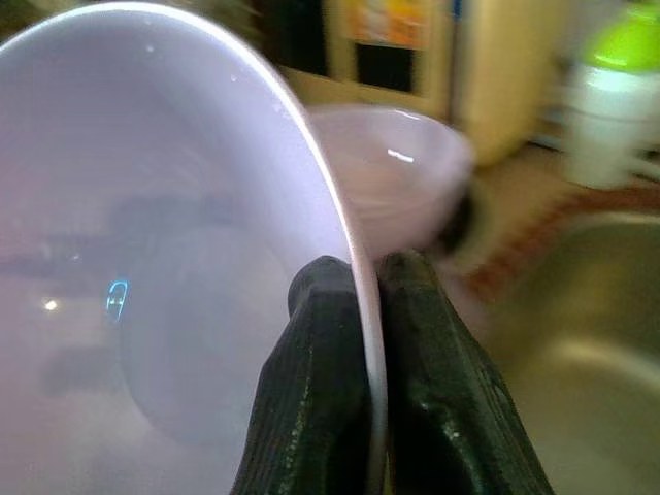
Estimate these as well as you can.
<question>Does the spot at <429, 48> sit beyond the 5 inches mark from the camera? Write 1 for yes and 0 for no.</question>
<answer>1</answer>
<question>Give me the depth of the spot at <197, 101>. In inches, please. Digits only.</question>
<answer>3.9</answer>
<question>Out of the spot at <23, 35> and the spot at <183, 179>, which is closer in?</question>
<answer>spot at <23, 35></answer>
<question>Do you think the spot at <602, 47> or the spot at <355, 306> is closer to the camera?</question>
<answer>spot at <355, 306></answer>
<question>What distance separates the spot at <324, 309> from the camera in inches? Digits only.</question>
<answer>2.6</answer>
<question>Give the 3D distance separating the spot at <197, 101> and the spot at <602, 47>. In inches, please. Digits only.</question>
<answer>10.5</answer>
